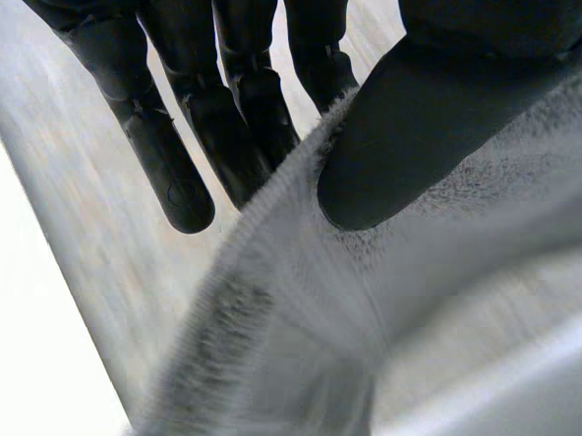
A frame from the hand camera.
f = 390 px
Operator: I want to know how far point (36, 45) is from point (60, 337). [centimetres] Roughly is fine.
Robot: 47
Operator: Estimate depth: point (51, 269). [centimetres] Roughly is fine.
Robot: 59
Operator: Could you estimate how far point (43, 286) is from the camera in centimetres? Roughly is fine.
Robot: 58
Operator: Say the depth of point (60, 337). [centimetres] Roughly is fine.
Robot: 57
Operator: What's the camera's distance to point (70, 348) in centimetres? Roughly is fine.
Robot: 57
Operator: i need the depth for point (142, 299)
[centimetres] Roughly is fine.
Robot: 58
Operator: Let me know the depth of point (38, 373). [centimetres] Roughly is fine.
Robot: 56
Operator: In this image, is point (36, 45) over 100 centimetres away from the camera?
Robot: No.
